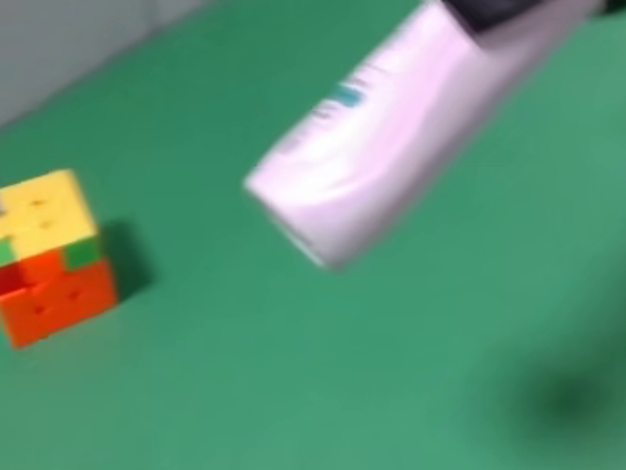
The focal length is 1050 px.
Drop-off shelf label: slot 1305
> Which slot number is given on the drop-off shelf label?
Slot 1305
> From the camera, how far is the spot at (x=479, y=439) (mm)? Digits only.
443
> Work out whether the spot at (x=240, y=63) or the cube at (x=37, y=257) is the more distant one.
spot at (x=240, y=63)
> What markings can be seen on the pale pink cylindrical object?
It has blurry grey lettering and a small teal patch along its side.
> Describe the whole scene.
A pale pink cylindrical object angles in from the upper right above a green surface, with a dark piece against it at the top edge. At the left edge is a puzzle cube with yellow, orange-red and green parts. A grey area fills the upper left corner.
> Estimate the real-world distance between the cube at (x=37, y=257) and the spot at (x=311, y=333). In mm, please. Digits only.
126
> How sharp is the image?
Blurry and soft
